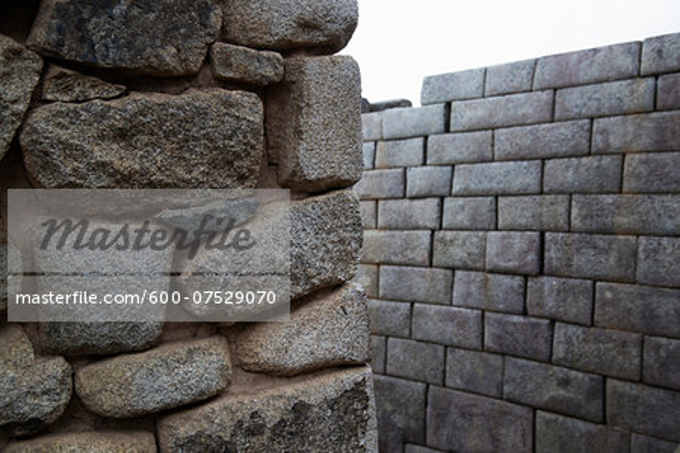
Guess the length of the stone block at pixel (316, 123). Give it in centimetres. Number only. 25
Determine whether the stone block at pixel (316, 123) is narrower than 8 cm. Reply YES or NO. NO
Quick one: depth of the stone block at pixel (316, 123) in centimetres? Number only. 203
